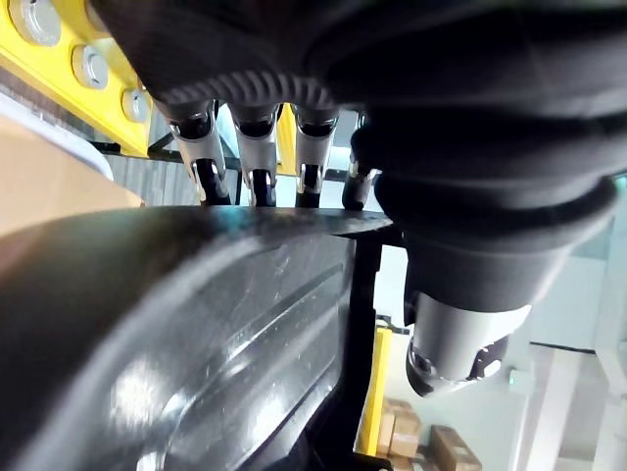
The camera sees point (90, 214) at a depth of 93 mm.
The real-world distance between point (138, 243) and point (144, 400) is approximately 49 mm.
Along the camera's viewing axis, point (144, 400) is 89 mm out.
